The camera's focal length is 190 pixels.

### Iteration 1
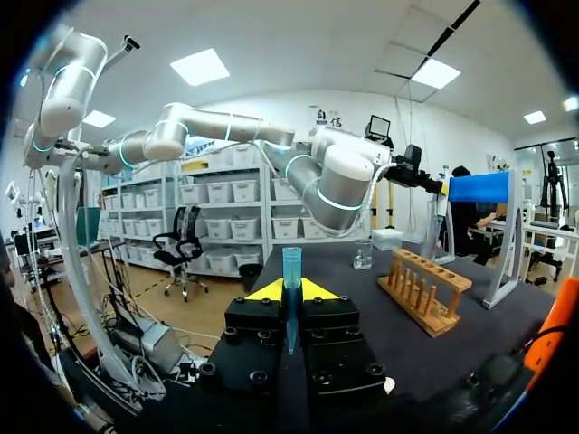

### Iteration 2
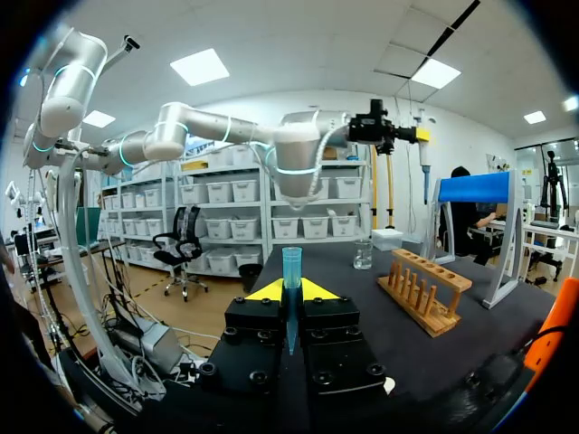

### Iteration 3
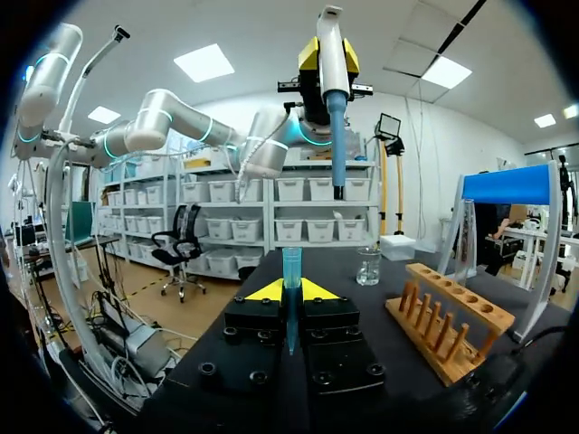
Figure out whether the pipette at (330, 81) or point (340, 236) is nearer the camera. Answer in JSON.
{"result": "pipette at (330, 81)"}
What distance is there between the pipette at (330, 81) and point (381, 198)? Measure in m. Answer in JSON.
{"result_m": 1.90}
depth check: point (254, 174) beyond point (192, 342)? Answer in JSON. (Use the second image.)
{"result": true}
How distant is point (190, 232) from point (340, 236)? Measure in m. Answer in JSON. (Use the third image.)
{"result_m": 1.54}
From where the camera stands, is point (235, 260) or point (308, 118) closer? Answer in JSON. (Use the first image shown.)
{"result": "point (235, 260)"}
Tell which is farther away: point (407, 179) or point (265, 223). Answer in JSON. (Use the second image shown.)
{"result": "point (407, 179)"}
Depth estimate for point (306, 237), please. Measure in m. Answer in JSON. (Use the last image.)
{"result_m": 2.03}
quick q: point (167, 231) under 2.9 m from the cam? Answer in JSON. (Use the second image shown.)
{"result": true}
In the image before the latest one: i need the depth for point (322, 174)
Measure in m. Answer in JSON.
{"result_m": 2.45}
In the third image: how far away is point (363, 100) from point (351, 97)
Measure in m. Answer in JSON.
{"result_m": 2.70}
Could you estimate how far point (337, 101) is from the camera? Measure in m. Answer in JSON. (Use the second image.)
{"result_m": 2.45}
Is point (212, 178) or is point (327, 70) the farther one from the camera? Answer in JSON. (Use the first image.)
{"result": "point (212, 178)"}
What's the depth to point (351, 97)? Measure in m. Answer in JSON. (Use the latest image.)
{"result_m": 0.23}
